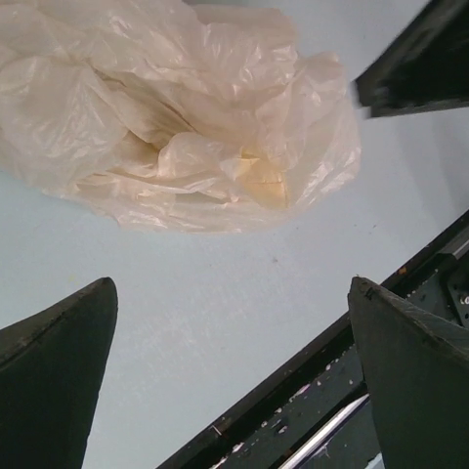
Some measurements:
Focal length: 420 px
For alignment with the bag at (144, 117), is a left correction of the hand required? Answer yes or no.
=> Yes
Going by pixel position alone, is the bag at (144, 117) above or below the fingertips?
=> In the image, the bag at (144, 117) is above the fingertips.
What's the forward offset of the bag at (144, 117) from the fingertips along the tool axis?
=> Around 13 centimeters to go.
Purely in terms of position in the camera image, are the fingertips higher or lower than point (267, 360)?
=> In the camera image, the fingertips appear higher than point (267, 360).
